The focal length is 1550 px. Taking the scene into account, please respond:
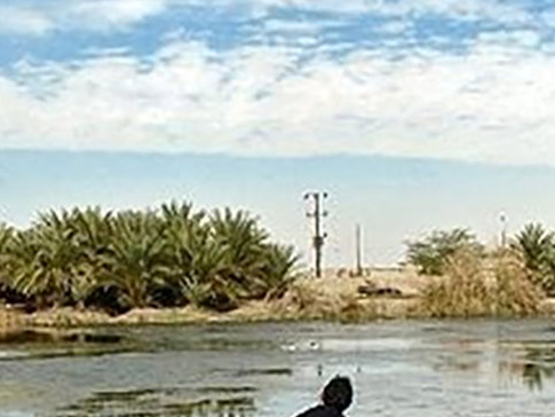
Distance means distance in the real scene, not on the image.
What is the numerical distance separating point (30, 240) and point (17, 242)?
82 cm

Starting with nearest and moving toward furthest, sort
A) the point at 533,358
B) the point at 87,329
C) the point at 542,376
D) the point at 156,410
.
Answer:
the point at 156,410 < the point at 542,376 < the point at 533,358 < the point at 87,329

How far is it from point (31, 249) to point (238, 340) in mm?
17041

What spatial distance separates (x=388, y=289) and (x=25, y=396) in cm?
4559

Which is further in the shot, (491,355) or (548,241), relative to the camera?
(548,241)

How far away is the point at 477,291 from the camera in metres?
62.1

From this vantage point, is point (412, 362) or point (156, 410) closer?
point (156, 410)

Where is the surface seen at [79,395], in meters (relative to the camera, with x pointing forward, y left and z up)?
(28.20, 3.63, -3.44)

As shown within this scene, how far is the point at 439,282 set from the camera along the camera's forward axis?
208ft

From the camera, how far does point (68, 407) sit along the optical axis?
2616 centimetres

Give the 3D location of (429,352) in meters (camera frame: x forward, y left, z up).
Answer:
(39.99, -3.87, -3.68)

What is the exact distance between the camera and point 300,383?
3006 cm

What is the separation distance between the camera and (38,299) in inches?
2459

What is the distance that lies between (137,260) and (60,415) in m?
35.2

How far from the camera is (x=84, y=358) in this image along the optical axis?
126 feet

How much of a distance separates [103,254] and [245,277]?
19.1 feet

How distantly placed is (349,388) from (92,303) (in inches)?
2048

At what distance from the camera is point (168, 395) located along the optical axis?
27.7m

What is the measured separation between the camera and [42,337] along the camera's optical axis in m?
50.6

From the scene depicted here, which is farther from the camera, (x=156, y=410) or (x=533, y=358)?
(x=533, y=358)

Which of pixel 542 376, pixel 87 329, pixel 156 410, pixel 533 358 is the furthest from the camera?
pixel 87 329

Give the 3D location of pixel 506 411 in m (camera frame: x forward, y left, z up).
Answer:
(24.66, -3.58, -3.19)

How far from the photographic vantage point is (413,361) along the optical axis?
3632 centimetres
